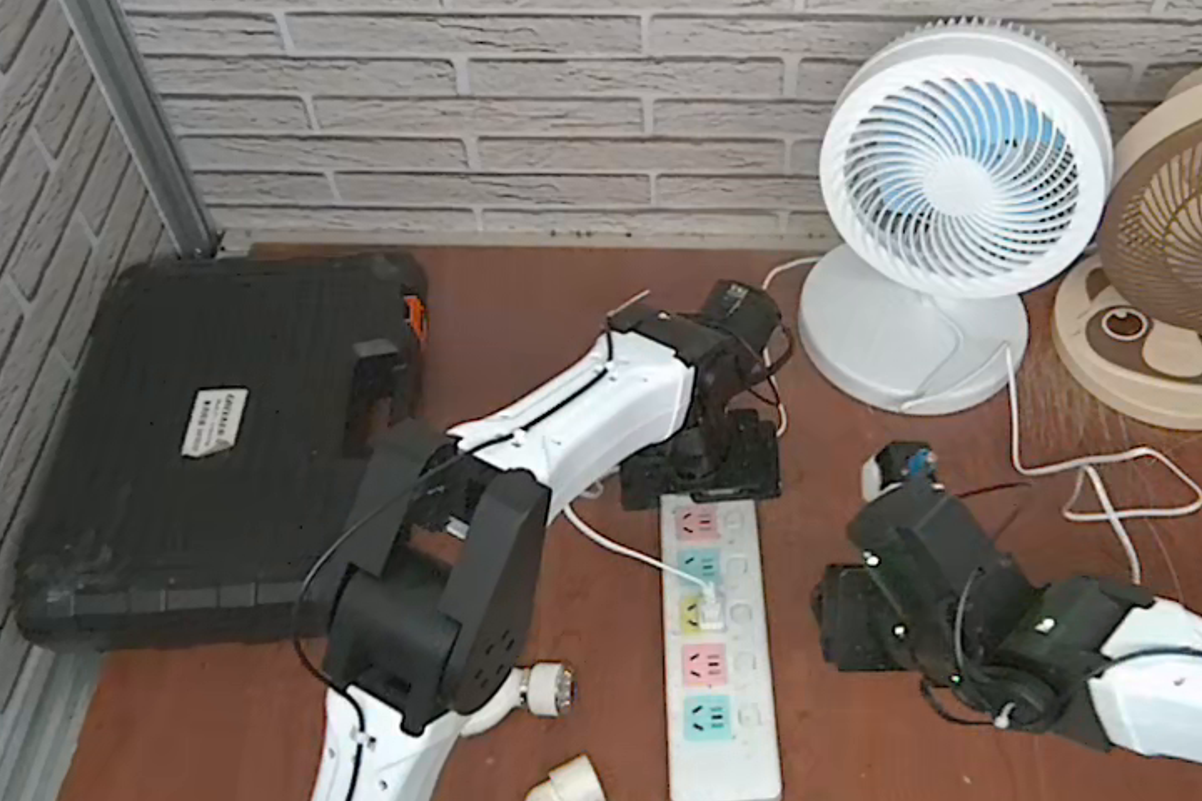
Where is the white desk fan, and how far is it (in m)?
(962, 162), 0.908 m
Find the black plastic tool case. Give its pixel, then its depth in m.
(229, 434), 0.983 m
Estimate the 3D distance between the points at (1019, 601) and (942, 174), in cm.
38.0
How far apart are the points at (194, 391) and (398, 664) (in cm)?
51.1
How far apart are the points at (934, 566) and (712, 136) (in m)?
0.627
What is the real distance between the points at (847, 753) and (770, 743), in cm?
6.4
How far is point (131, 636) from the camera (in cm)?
90.9
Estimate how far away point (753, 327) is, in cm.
87.4
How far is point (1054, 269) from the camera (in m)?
0.947
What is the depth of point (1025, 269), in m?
0.957
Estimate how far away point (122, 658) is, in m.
0.944
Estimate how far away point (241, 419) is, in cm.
99.9
